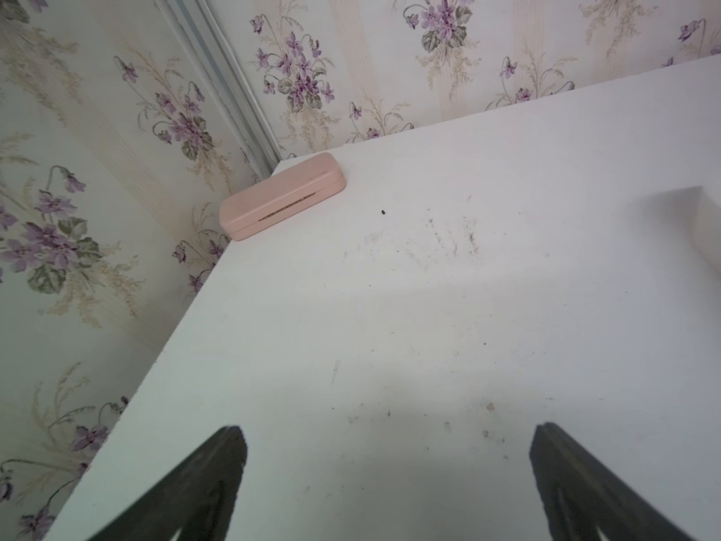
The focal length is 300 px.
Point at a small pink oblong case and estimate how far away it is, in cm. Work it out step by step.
Position in the image: (282, 196)
Edges: (220, 225), (340, 168)
Size in the image = √((340 - 220)² + (225 - 168)²) = 133 px
Real size ≈ 15.9 cm
Depth = focal length · real size / size in the image = 300 · 15.9 / 133 = 35.9 cm
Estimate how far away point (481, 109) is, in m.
0.462
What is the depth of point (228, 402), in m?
0.232
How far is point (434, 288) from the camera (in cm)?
24.9
